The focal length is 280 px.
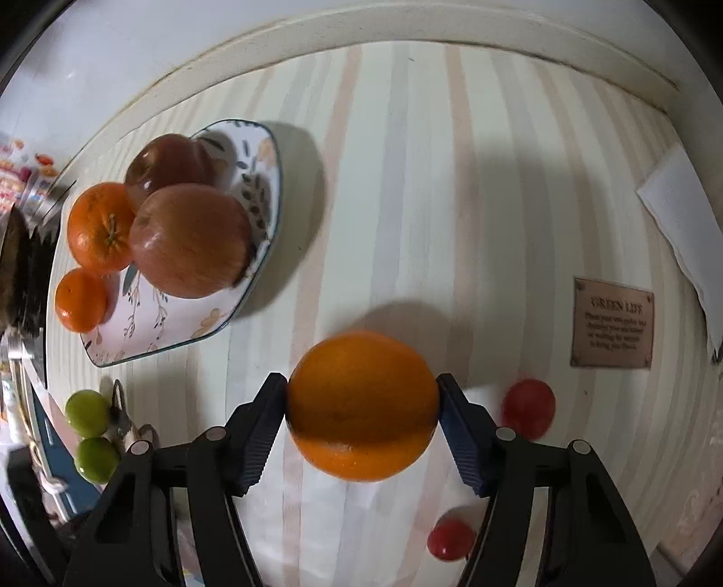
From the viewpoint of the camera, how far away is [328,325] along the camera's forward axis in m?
0.147

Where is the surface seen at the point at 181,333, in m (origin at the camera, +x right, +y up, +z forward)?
(-0.107, -0.016, 0.144)

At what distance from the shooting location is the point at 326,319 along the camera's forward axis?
0.148m

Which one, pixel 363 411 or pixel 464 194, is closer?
pixel 363 411

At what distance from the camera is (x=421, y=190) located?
0.469 feet

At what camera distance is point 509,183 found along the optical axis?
131 millimetres

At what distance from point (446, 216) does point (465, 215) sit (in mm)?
11

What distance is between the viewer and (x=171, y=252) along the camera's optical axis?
102 mm

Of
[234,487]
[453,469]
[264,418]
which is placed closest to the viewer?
[234,487]

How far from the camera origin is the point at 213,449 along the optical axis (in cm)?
6.0

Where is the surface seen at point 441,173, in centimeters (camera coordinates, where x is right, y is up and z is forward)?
(4.6, 7.6, 14.1)

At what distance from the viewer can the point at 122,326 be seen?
184 millimetres

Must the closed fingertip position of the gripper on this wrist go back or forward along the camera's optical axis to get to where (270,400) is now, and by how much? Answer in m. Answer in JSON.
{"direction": "back", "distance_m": 0.042}

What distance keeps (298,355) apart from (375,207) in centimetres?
9.2

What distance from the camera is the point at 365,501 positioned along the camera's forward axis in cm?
13.3

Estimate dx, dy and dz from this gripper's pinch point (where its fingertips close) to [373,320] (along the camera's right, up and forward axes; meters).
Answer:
(0.006, 0.029, 0.013)

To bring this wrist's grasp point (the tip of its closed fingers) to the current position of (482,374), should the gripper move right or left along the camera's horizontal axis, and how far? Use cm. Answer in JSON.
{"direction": "right", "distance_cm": 6.0}

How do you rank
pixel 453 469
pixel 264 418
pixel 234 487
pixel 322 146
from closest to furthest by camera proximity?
pixel 234 487 < pixel 264 418 < pixel 453 469 < pixel 322 146

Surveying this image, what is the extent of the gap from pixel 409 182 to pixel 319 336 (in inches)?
3.91

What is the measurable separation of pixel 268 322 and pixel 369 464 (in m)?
0.100

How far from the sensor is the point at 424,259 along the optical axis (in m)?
0.139

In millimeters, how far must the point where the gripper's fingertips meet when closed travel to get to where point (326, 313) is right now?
42

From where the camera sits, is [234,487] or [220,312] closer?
[234,487]

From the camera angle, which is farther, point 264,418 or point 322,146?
point 322,146

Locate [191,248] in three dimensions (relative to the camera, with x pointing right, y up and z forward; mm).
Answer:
(-74, 26, 106)

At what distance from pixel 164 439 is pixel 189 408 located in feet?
0.179
